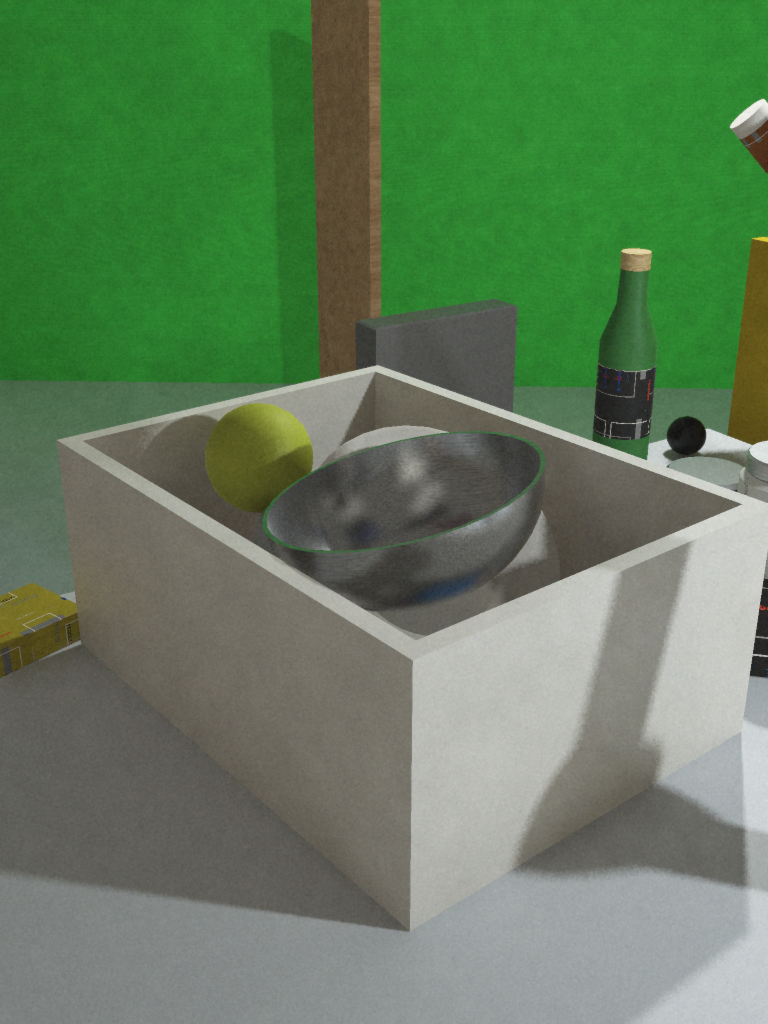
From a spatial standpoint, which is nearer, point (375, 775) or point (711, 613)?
point (375, 775)

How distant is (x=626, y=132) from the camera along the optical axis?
151.39 inches

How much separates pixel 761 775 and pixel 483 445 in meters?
0.282

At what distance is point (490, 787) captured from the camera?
641 millimetres

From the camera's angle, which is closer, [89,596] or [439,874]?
[439,874]

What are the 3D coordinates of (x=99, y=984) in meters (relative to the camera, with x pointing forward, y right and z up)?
(0.602, -0.146, -0.243)

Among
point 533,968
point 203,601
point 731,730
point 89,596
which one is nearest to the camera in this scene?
point 533,968

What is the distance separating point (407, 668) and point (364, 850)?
0.456ft

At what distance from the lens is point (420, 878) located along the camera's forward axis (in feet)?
2.056

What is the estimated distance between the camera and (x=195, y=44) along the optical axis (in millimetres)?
3793

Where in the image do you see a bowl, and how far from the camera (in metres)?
(410,509), 0.799 metres

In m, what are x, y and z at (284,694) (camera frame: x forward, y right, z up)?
(0.679, -0.058, -0.106)

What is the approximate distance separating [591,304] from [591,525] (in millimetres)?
3358

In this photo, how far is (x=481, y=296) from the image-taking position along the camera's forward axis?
4.083m

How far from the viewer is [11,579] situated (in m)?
2.812

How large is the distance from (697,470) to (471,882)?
62.1 cm

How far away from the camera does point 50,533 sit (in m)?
3.053

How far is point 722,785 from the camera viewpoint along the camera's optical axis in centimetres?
75.4
